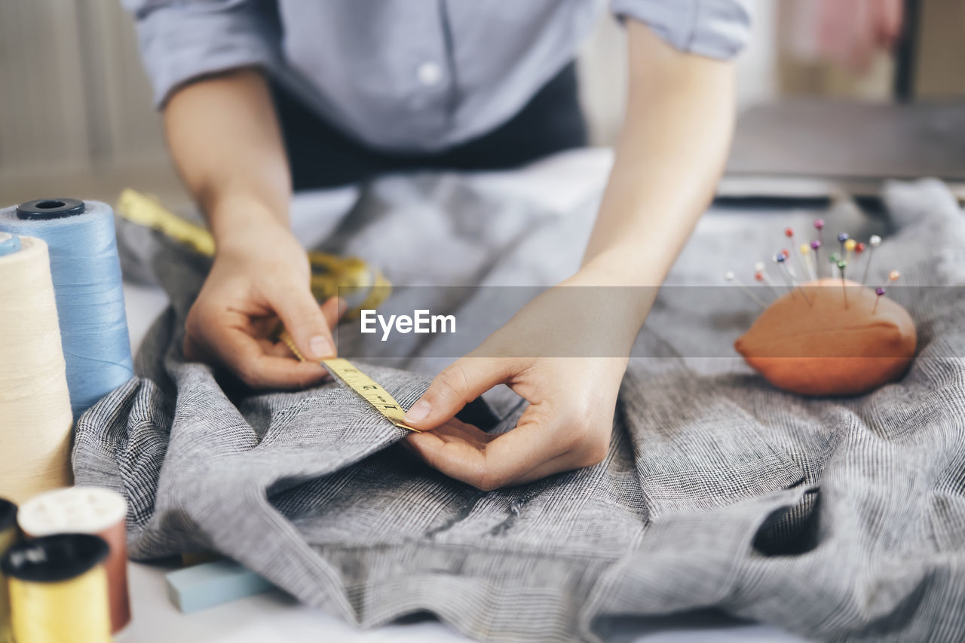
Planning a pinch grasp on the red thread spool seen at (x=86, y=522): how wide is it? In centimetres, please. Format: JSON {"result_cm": 4.5}
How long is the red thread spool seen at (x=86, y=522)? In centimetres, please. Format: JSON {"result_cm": 6.5}
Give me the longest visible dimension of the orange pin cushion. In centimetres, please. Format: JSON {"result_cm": 10.1}
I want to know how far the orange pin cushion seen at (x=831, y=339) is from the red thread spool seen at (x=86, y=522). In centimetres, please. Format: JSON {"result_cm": 40.6}
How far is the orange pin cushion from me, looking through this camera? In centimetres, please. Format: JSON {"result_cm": 70.1}
